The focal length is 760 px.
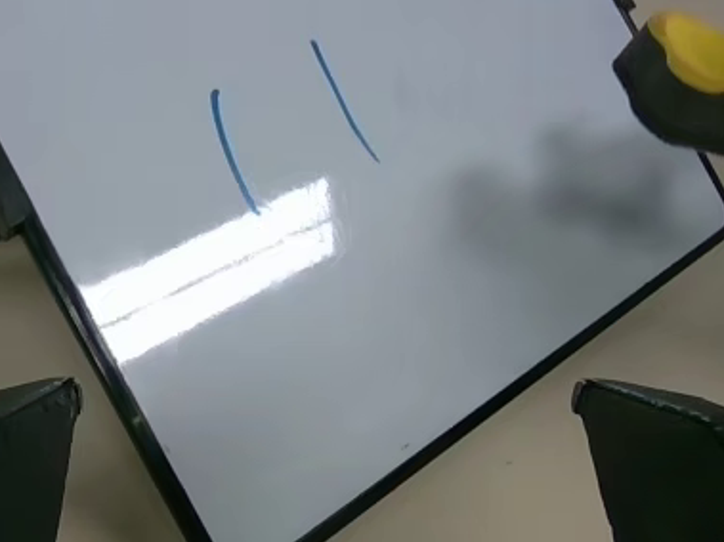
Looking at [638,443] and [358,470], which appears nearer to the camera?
[638,443]

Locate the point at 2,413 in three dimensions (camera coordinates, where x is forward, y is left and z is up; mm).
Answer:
(75, 38, -15)

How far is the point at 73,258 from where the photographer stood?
0.594ft

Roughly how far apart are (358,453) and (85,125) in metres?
0.114

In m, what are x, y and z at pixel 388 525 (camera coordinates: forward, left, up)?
(0.226, -0.008, -0.078)

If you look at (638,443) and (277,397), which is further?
(277,397)

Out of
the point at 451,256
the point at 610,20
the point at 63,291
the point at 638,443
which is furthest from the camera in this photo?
the point at 610,20

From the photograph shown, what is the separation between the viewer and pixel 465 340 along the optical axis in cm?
23.9

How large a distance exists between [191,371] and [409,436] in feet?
0.219

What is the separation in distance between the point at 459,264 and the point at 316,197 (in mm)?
53

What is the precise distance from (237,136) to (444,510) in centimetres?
13.0

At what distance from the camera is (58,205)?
183mm

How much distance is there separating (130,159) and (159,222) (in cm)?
1.8

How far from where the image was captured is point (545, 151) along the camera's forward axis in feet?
0.944

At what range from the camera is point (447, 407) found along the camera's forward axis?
227mm

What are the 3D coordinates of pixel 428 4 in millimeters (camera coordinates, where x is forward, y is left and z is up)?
(278, -22, 93)

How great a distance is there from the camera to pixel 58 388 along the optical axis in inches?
3.75

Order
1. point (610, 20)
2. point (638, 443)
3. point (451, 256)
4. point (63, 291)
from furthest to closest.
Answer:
1. point (610, 20)
2. point (451, 256)
3. point (63, 291)
4. point (638, 443)

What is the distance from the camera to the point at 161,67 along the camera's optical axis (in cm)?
21.0

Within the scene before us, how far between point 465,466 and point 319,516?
0.242ft

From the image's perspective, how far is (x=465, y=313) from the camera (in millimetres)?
242

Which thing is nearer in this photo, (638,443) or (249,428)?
(638,443)

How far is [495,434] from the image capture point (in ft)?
0.868
